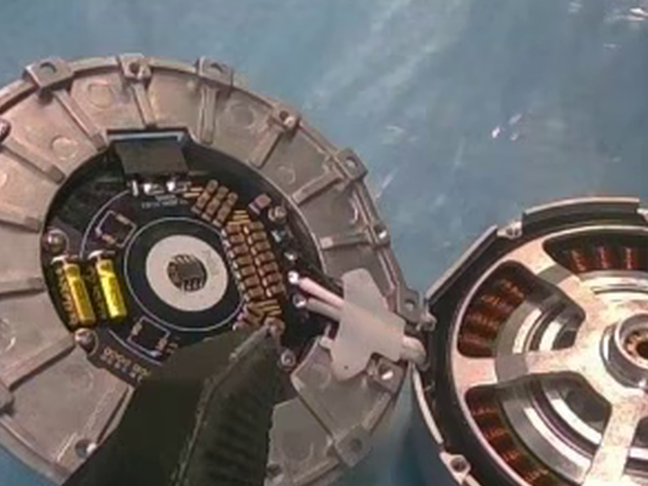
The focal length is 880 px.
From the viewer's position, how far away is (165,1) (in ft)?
1.103

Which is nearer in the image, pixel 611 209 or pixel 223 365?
pixel 223 365

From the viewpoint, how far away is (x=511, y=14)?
0.318 m

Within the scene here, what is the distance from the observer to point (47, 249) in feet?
0.508

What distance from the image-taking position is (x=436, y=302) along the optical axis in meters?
0.186

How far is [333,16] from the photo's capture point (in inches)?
12.74

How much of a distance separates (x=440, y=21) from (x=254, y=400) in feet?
0.815

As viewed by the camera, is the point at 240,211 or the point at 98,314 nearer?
the point at 98,314

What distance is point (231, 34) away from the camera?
1.042 feet

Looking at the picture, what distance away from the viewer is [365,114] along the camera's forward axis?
281 millimetres

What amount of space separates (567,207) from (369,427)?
2.99 inches

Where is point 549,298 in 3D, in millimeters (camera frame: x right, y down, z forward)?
(49, 12, 185)

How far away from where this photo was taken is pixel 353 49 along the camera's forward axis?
0.308 m

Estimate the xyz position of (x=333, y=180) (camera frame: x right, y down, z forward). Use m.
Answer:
(0.003, -0.013, 0.186)

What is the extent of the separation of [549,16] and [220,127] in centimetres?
17.9

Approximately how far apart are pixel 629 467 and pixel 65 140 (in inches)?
4.71

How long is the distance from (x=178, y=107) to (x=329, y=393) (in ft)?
0.212

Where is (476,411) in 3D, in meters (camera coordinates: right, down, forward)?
(0.030, 0.033, 0.168)

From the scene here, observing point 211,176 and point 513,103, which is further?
point 513,103

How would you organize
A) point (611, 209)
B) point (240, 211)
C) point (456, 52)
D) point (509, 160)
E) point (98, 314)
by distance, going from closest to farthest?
point (98, 314) < point (240, 211) < point (611, 209) < point (509, 160) < point (456, 52)

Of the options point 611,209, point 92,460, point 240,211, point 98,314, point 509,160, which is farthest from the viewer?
point 509,160

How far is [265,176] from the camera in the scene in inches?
7.10
